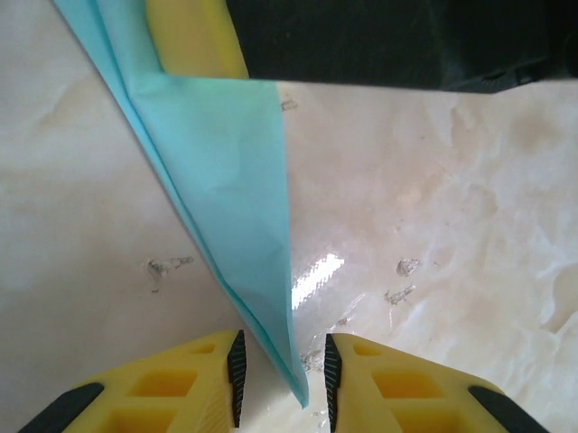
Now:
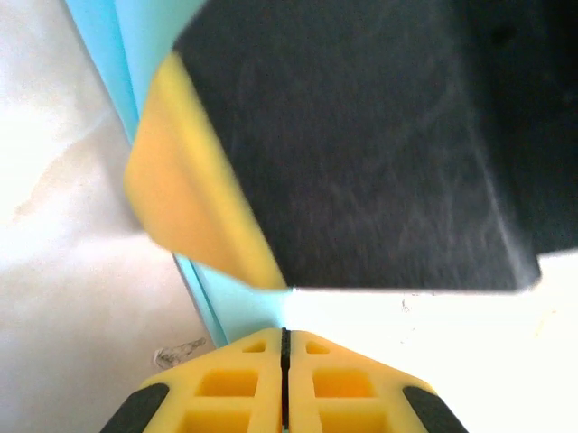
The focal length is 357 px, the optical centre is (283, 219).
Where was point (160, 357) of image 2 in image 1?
[151, 265]
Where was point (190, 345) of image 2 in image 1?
[178, 260]
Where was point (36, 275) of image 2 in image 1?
[52, 173]
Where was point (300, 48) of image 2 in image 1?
out of view
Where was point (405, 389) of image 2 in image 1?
on the gripper
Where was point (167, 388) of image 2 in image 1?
on the gripper
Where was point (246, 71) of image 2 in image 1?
out of view
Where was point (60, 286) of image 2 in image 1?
[71, 186]
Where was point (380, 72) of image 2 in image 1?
out of view
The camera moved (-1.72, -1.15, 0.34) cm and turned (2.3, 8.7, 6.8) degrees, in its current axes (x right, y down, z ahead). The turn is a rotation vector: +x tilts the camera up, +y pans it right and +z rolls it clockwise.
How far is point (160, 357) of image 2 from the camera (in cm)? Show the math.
Same point in image 1: (151, 265)
Lens distortion: small
Without the rotation = (151, 265) rotated by (-2.3, -8.7, -6.8) degrees = (92, 303)
Shift in x = 92 - 160 = -68 px
Pixels from centre = 92 - 283 = -191 px
Depth = (focal length * move right - pixels from centre * move ahead) / shift = (357 * (-1.72) - (-191) * 0.34) / (-68) = (-614.04 - (-64.94)) / (-68) = -549.1 / (-68) = 8.1 cm
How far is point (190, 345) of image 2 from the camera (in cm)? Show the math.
Same point in image 1: (178, 260)
Lens distortion: small
Without the rotation = (178, 260) rotated by (-2.3, -8.7, -6.8) degrees = (122, 294)
Shift in x = 122 - 190 = -68 px
Pixels from centre = 122 - 283 = -161 px
Depth = (focal length * move right - pixels from centre * move ahead) / shift = (357 * (-1.72) - (-161) * 0.34) / (-68) = (-614.04 - (-54.74)) / (-68) = -559.3 / (-68) = 8.2 cm
